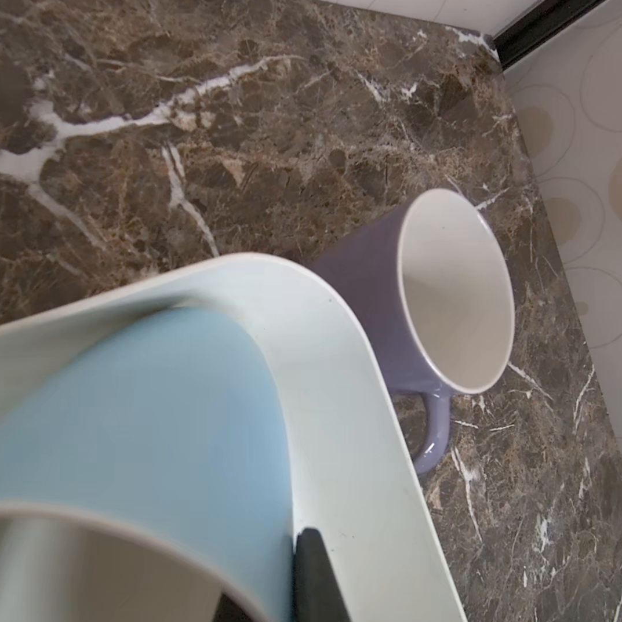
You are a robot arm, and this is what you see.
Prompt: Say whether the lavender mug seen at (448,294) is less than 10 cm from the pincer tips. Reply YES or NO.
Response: NO.

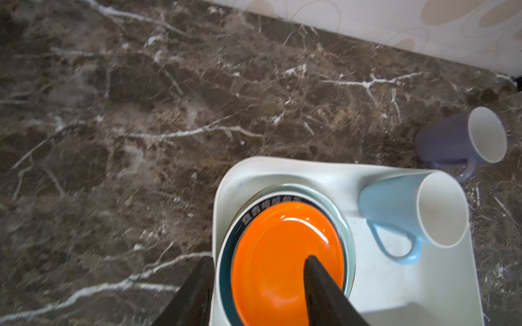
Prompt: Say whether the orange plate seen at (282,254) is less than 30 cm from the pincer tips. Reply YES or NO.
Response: YES.

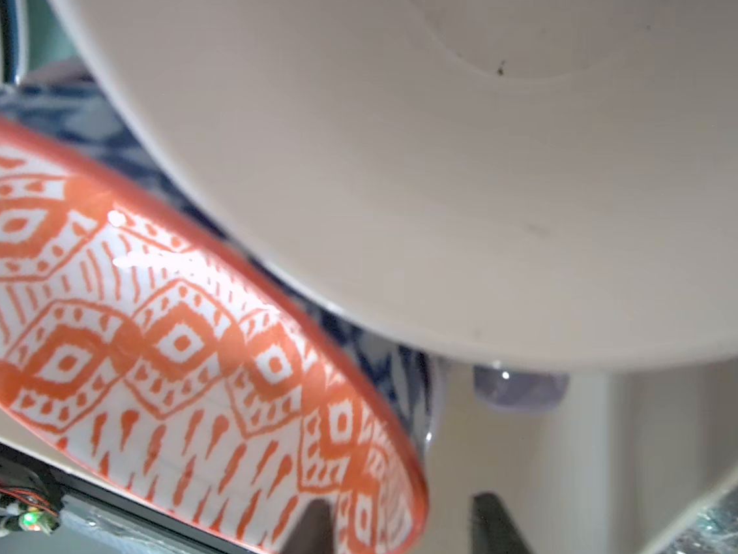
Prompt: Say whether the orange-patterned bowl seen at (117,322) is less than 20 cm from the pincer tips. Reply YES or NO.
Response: YES.

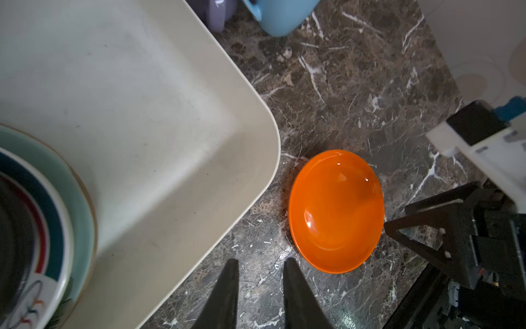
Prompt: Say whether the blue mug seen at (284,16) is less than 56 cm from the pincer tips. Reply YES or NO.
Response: YES.

